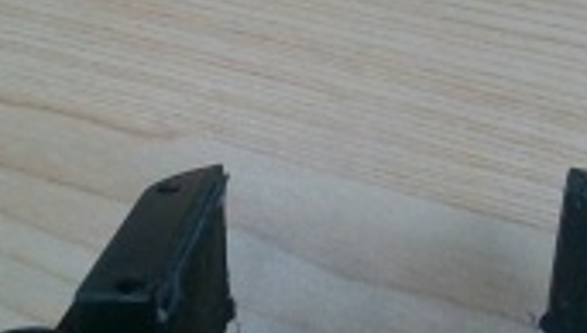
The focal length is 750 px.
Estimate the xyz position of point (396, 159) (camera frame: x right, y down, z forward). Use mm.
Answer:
(20, -1, 145)

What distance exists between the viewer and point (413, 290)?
0.13 m

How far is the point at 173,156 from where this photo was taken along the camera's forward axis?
147 mm

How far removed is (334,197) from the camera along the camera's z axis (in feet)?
0.46

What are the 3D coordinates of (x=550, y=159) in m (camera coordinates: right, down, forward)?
(0.050, -0.001, 0.143)

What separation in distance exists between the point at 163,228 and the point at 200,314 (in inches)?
0.42

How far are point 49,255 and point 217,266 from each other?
54 mm

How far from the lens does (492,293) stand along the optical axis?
12.8 centimetres

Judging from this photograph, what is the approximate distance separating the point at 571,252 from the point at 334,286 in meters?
0.05

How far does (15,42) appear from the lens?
6.57 inches

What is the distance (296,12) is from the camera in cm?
16.9

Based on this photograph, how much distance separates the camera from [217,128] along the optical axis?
151 millimetres

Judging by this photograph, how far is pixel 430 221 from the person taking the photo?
136 millimetres

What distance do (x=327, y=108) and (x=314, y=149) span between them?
0.035 ft

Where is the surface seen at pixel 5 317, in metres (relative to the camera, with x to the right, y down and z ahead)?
(-0.050, 0.026, 0.129)

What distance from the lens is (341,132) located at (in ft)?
0.49
